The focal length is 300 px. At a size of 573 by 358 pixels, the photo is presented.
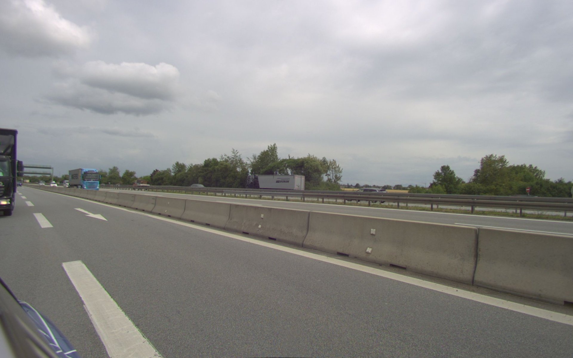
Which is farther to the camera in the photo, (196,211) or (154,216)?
(154,216)

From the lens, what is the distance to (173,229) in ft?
32.2

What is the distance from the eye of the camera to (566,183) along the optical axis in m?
44.4

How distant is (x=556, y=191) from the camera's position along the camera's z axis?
42.1m

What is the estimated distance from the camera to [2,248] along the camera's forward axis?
6.62 m

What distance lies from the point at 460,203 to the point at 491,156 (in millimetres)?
56565

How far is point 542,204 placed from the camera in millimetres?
13181

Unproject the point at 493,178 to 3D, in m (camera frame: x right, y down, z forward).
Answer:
(42.43, 0.08, 59.71)

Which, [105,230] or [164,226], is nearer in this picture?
[105,230]

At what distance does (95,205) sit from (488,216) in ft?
76.8

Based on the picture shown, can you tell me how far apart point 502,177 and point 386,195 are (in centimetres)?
5416

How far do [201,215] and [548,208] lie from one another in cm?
1476

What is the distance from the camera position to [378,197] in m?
22.4

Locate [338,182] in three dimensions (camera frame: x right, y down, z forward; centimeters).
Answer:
(1345, 103, 7041)

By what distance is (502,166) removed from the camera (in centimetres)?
5866

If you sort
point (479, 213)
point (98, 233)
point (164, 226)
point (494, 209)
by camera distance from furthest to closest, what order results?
point (494, 209), point (479, 213), point (164, 226), point (98, 233)

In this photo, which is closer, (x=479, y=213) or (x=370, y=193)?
(x=479, y=213)

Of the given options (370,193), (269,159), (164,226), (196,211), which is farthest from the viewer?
(269,159)

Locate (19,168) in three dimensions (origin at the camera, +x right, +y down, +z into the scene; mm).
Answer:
(-11505, -425, 13027)

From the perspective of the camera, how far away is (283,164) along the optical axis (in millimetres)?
66696

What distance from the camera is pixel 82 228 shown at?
9800 millimetres

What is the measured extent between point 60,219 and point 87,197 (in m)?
16.8

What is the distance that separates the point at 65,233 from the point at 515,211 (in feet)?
67.2
